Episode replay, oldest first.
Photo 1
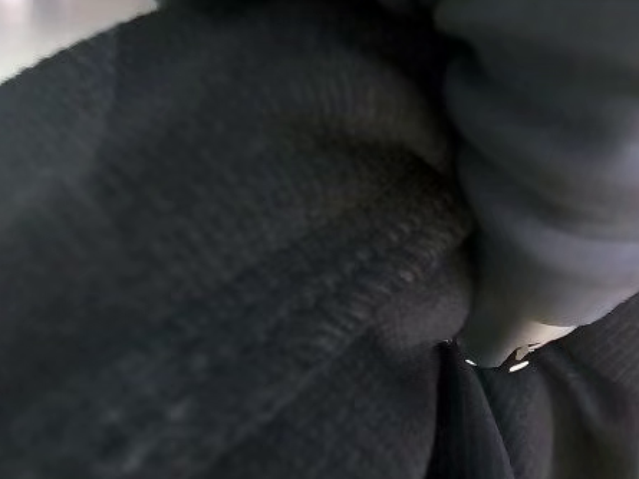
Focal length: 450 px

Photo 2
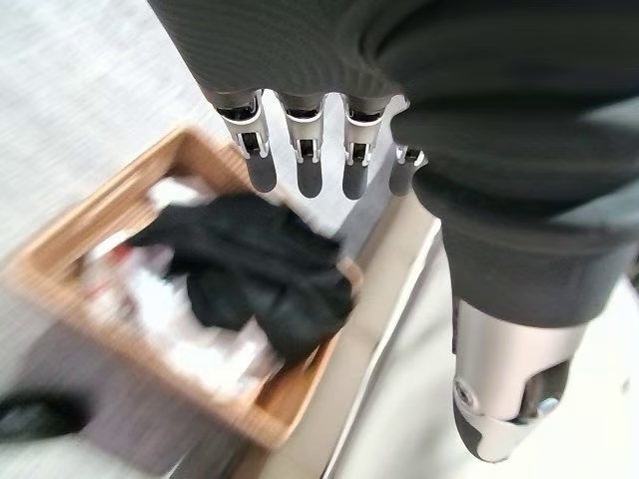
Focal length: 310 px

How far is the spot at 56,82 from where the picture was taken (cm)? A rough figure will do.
49cm
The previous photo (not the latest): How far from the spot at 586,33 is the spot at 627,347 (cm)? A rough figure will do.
8cm
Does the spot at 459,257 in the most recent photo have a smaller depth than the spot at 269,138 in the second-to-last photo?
no
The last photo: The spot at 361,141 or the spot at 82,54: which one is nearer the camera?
the spot at 361,141
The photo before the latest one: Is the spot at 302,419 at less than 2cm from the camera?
no
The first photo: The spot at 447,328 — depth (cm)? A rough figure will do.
7cm
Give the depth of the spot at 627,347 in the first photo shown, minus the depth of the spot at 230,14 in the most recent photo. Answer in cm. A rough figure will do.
3cm
